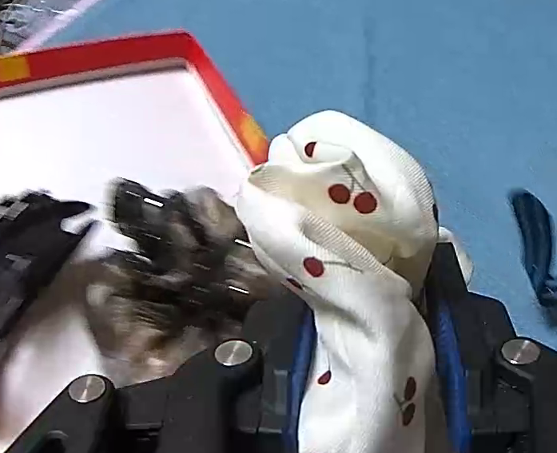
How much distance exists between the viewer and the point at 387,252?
94 millimetres

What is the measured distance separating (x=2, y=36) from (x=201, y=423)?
1594 mm

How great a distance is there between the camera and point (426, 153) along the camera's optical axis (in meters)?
0.302

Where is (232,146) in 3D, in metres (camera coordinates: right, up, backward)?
(-0.028, 0.047, -0.290)

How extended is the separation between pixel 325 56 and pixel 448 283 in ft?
1.066

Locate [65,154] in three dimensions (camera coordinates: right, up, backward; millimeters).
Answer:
(-129, 37, -272)

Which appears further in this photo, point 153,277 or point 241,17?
point 241,17

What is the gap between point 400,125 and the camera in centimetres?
32.4

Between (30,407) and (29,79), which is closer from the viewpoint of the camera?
(30,407)

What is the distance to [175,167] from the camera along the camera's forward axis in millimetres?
275

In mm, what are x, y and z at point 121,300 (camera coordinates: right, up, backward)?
(-56, -27, -168)

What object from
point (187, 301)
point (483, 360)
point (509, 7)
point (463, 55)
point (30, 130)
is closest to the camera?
point (483, 360)

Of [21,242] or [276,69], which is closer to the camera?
[21,242]

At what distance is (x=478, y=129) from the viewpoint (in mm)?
326

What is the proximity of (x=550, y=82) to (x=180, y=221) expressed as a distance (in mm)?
376

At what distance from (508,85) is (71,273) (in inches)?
14.41

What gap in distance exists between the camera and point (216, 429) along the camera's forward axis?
7.2 cm

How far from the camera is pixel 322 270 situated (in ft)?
0.283

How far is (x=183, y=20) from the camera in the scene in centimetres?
42.1

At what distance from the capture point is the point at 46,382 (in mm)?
178

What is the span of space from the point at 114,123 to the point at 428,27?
0.328 meters

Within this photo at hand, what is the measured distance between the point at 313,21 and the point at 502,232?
0.945 feet

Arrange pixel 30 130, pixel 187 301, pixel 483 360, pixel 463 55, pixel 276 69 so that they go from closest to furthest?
pixel 483 360
pixel 187 301
pixel 30 130
pixel 276 69
pixel 463 55
